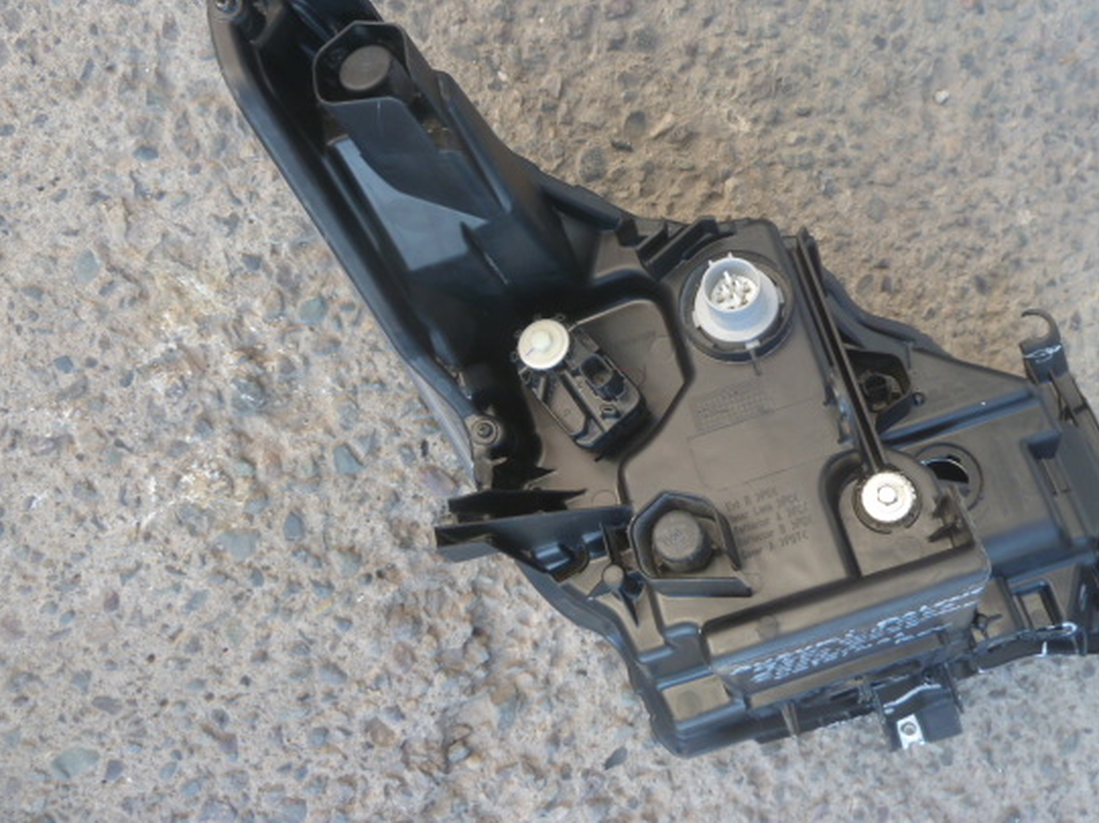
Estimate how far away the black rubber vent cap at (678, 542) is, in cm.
57.0
